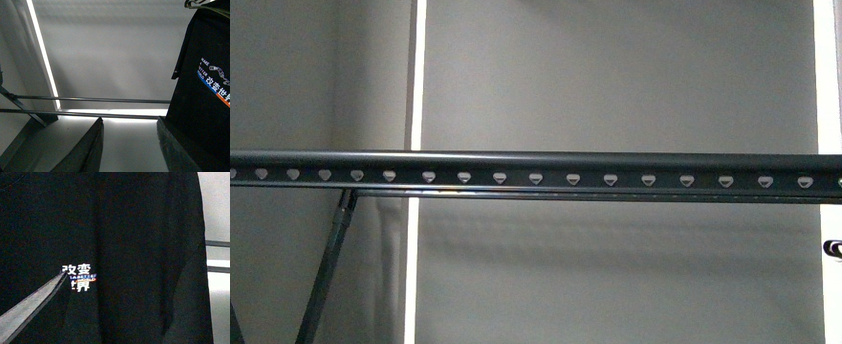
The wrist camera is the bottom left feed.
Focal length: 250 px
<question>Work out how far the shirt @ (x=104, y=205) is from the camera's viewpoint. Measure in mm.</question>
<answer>261 mm.</answer>
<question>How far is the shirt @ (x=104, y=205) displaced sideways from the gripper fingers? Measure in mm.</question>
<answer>54 mm to the left.</answer>
